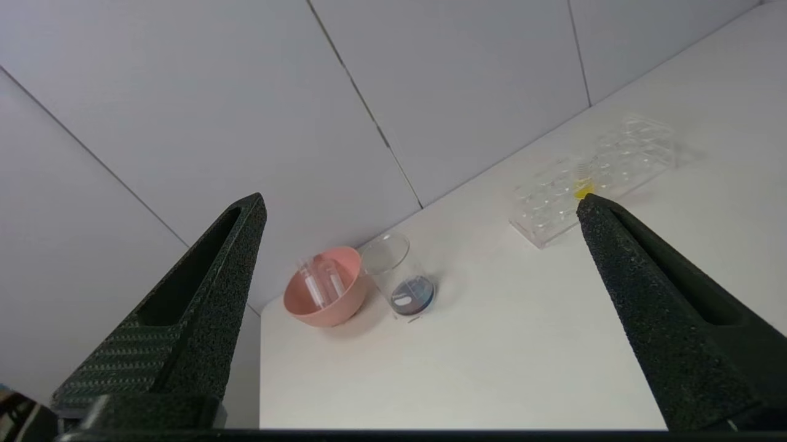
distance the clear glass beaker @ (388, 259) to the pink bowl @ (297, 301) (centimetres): 18.3
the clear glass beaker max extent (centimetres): 12.6
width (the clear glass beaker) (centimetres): 7.1
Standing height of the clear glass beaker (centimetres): 8.8
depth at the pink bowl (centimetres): 67.1
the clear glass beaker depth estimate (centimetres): 60.8
